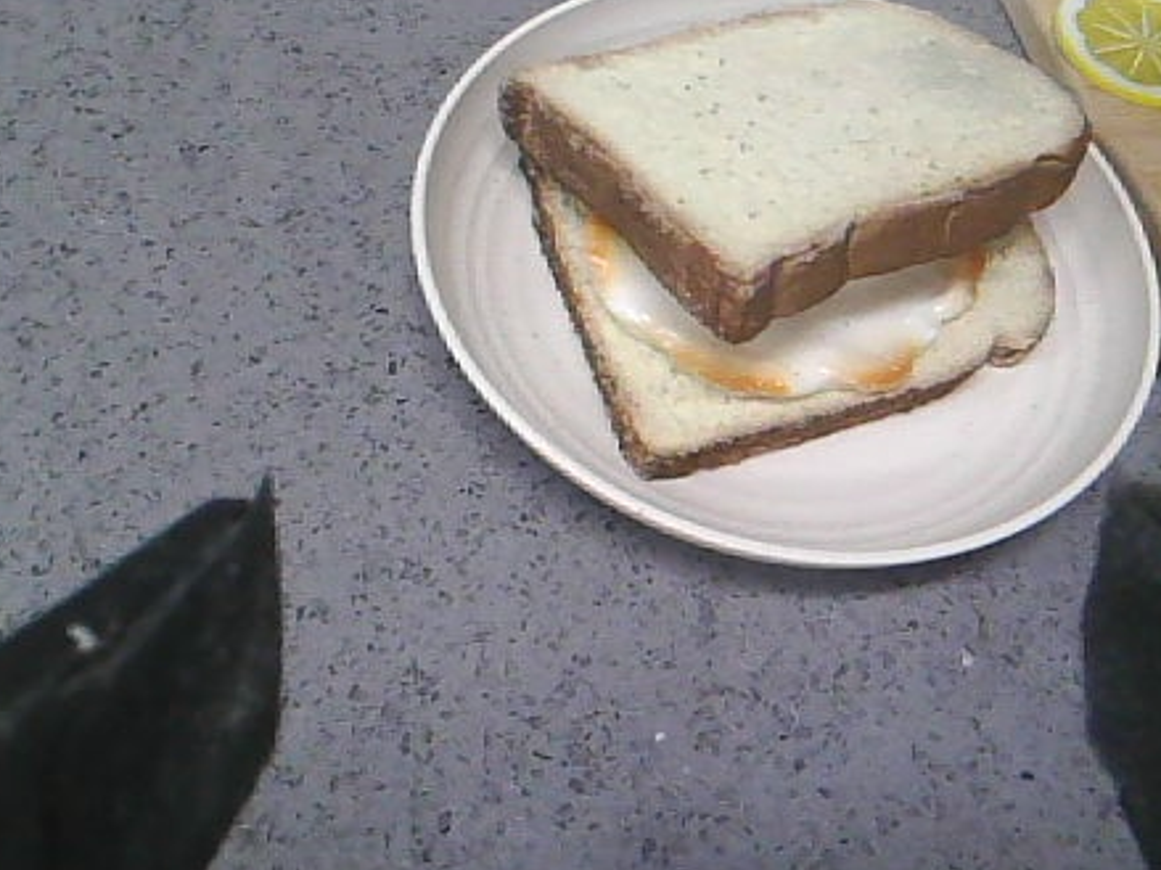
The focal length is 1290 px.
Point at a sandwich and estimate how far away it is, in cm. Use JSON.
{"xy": [786, 199], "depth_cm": 31.1}
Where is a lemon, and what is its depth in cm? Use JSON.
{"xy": [1138, 38], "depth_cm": 42.7}
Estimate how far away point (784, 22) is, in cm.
37.5
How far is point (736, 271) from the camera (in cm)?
29.3
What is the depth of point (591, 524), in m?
0.31
